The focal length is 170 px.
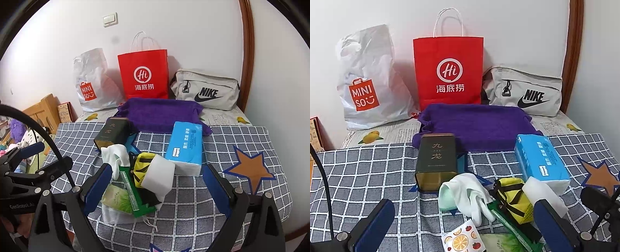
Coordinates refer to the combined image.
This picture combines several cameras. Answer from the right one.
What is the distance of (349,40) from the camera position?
325 mm

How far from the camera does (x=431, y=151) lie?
1.067 ft

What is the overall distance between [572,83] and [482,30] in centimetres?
53.1

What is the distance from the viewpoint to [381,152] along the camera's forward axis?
38.6cm

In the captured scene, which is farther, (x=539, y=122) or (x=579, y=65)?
(x=579, y=65)

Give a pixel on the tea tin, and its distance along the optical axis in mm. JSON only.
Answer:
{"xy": [436, 161], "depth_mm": 301}

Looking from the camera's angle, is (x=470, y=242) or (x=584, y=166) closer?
(x=470, y=242)

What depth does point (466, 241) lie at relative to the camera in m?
0.203

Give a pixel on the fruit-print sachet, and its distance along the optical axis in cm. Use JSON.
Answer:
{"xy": [463, 243], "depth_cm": 20.1}

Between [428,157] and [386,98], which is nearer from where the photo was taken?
[428,157]

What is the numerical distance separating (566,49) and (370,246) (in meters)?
0.979

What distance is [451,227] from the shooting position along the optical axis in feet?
0.803

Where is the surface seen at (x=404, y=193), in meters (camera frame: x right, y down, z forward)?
(-0.124, 0.135, 0.301)

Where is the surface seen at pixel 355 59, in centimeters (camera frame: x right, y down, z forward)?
(-29.8, -19.8, 36.3)

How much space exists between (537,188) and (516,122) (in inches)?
12.50

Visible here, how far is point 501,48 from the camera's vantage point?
0.651 metres

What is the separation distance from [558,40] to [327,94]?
1.113m

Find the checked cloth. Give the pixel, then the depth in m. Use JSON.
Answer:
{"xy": [363, 176], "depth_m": 0.330}

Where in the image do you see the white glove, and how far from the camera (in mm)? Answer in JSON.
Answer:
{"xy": [471, 194], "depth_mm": 261}

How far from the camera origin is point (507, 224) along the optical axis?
222 millimetres

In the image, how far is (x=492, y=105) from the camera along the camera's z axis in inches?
25.02
